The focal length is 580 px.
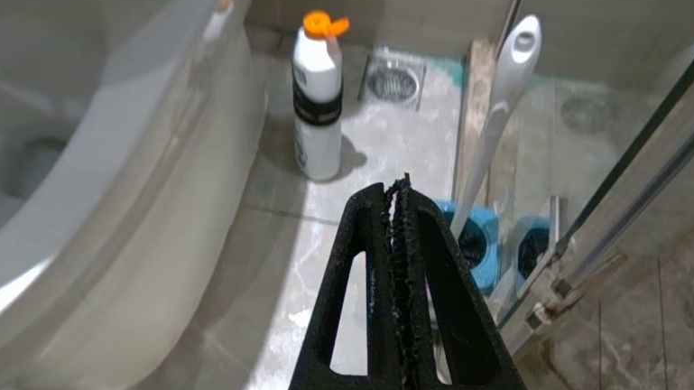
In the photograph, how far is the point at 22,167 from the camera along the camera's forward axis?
1.974 ft

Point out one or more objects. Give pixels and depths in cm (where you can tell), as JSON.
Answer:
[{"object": "brush", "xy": [506, 106]}, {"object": "orange cap", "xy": [317, 25], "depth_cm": 63.9}, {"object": "floor drain", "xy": [393, 78], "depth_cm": 95.6}]

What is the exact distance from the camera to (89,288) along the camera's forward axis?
1.348 feet

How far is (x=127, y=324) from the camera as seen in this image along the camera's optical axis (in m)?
0.58

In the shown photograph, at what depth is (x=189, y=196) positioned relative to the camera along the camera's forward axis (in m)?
0.66

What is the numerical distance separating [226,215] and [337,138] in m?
0.18

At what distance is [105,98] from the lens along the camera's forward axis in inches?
15.92

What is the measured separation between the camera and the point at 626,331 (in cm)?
72.1

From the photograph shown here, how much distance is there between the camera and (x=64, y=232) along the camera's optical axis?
346mm

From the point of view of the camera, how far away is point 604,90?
1.342 ft

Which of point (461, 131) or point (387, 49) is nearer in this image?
point (461, 131)

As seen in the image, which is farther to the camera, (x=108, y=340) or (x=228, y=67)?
(x=228, y=67)

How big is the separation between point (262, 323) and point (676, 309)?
1.721 feet

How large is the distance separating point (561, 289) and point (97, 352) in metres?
0.44

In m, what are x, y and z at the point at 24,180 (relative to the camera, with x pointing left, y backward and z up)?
(0.335, -0.598, 0.016)

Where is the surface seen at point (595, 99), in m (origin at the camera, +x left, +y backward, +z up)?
(-0.173, -0.424, 0.067)

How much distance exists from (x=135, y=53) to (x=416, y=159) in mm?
521
